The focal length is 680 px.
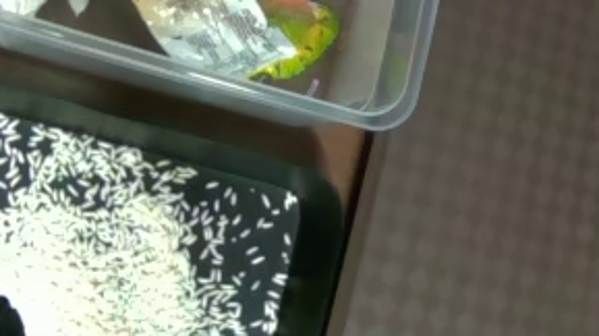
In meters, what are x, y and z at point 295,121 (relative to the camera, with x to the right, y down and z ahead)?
(-0.002, -0.026, 0.368)

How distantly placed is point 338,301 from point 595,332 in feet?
0.57

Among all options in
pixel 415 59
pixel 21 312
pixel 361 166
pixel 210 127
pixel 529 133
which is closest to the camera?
pixel 415 59

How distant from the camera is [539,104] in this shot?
425 millimetres

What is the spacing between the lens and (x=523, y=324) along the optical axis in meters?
0.41

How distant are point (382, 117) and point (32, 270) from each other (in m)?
0.18

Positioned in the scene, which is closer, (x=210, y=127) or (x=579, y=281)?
(x=210, y=127)

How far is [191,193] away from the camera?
0.36 meters

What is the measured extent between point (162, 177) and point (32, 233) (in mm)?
66

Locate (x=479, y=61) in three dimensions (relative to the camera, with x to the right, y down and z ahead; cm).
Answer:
(11.3, -6.7, 41.3)

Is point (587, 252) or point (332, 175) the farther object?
point (587, 252)

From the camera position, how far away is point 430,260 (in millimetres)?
396

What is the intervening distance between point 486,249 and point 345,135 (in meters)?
0.11

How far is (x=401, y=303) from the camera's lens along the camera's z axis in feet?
1.28

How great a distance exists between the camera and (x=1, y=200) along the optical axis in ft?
1.09

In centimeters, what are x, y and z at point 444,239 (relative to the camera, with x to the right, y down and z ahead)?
(8.6, 4.1, 39.9)

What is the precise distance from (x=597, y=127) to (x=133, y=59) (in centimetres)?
31.1

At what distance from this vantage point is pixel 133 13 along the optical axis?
34.6 cm

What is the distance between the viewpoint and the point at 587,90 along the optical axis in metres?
0.44

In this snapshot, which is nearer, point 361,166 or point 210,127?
point 210,127

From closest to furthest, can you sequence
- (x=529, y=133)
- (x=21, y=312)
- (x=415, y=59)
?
(x=415, y=59)
(x=21, y=312)
(x=529, y=133)

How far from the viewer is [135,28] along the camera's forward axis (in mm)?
346

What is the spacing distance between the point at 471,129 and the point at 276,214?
0.436 feet
